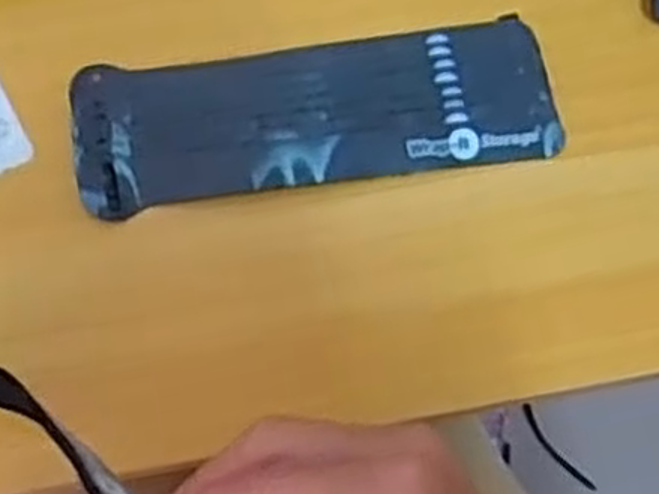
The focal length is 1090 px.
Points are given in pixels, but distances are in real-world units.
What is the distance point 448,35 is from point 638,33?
9.2cm

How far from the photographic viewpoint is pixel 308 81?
0.464 m

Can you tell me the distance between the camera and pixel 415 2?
0.512 meters

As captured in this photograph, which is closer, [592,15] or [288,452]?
[288,452]

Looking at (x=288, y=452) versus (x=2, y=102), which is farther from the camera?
(x=2, y=102)

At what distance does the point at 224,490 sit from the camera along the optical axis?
1.034 ft

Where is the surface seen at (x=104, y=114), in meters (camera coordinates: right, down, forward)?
(-0.093, -0.055, 0.448)

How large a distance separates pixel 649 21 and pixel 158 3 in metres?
0.226

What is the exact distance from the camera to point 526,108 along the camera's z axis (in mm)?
460

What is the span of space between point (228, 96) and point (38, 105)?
0.260 feet

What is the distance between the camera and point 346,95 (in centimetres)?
46.2

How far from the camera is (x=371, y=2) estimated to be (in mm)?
514

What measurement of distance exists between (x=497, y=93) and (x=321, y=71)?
76mm

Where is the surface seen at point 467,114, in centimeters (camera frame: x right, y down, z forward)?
(5.8, -5.6, 45.8)

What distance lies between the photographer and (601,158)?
48.0 centimetres

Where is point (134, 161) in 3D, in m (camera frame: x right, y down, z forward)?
(-0.079, -0.035, 0.440)

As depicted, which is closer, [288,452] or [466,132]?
[288,452]

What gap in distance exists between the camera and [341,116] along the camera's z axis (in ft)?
1.504

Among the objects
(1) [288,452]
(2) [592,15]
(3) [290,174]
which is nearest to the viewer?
(1) [288,452]

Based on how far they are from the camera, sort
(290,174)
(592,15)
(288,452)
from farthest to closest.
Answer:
(592,15) → (290,174) → (288,452)

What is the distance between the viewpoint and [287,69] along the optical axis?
0.467 m

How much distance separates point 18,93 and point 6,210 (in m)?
0.053

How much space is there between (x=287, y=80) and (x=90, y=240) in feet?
0.354
